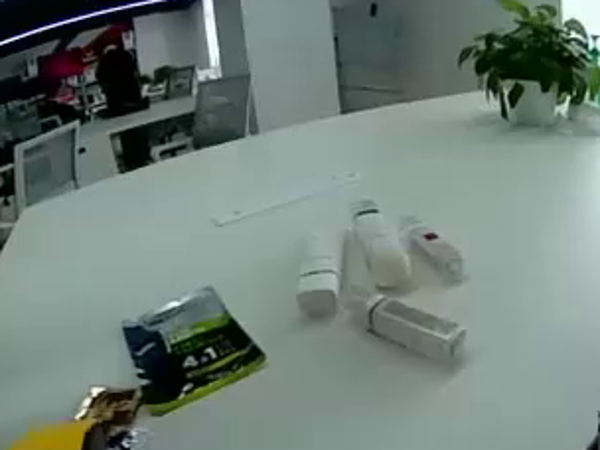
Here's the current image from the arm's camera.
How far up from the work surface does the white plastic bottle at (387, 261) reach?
3.7 cm.
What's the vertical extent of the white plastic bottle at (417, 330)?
2.8 cm.
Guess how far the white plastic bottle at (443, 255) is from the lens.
43.8 cm.
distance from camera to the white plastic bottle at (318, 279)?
41.3 cm.
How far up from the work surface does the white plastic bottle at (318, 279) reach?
2.9 cm.
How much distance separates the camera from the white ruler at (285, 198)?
70.7 cm.
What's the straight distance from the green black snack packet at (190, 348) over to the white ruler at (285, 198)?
38.0 cm.
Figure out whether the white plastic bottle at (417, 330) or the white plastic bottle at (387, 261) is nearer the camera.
The white plastic bottle at (417, 330).
